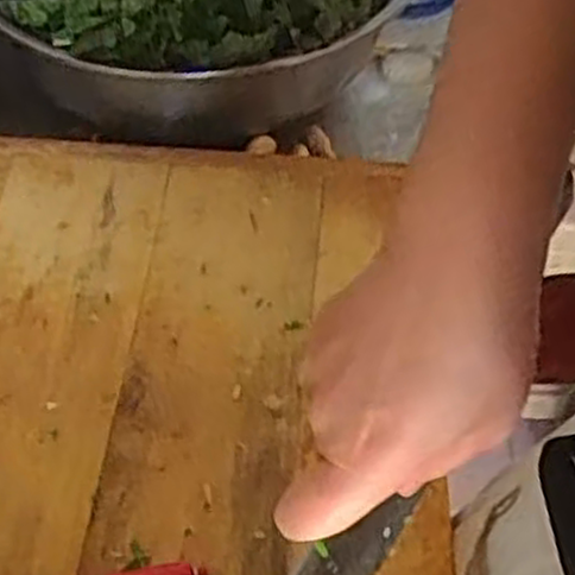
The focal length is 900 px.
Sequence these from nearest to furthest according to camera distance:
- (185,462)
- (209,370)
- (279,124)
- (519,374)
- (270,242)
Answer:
(519,374)
(185,462)
(209,370)
(270,242)
(279,124)

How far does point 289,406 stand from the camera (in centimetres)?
53.8

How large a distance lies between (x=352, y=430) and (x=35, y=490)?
0.800ft

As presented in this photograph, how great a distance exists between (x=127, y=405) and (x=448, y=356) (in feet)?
0.905

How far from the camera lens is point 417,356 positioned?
0.313 meters

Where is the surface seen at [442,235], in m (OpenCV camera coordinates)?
(0.052, -0.017, 0.318)

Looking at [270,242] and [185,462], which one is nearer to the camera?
[185,462]

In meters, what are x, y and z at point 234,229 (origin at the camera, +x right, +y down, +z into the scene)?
(-0.039, -0.041, 0.653)

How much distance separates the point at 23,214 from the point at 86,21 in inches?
6.31

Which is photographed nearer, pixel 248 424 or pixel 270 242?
pixel 248 424

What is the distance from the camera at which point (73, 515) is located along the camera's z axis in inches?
18.63

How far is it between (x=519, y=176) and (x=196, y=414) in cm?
27.7

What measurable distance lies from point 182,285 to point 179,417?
0.118 meters

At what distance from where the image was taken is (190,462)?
50.5cm

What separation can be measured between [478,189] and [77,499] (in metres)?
0.285

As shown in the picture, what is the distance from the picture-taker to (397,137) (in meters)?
1.601

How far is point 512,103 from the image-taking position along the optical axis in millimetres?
316

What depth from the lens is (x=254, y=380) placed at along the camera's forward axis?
1.817ft

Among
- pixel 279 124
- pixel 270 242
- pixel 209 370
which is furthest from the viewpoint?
pixel 279 124

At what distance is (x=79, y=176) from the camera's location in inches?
27.18

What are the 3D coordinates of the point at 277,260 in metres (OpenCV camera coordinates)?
(-0.008, -0.018, 0.633)

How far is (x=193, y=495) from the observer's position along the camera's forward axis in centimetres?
49.2

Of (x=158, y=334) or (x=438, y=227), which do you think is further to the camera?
(x=158, y=334)
